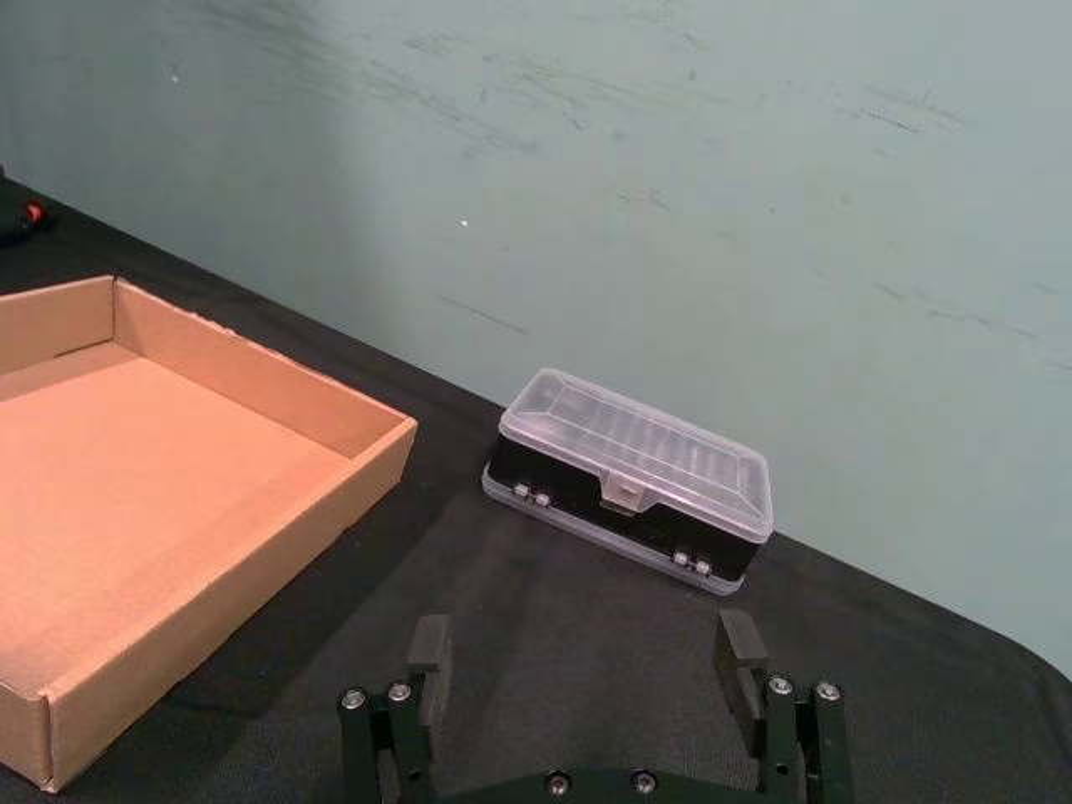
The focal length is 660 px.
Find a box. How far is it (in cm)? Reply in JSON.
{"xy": [620, 473], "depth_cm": 34.7}
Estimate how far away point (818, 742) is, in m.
0.123
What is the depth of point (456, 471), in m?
0.382
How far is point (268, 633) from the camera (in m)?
0.250
